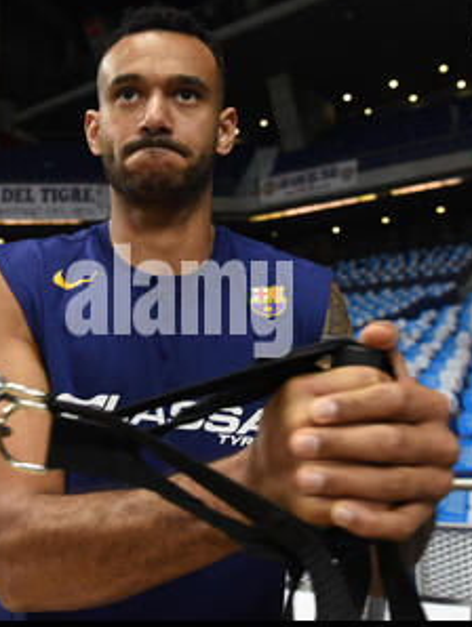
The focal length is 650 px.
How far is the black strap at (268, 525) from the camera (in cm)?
62.6
